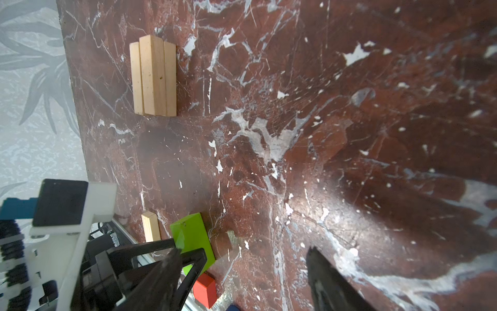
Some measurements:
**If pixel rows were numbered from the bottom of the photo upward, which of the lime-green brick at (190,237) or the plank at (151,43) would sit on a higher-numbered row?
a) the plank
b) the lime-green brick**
a)

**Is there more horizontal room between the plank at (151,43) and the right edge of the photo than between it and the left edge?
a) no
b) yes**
b)

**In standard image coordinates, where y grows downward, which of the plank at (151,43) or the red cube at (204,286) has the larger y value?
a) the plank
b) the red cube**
b)

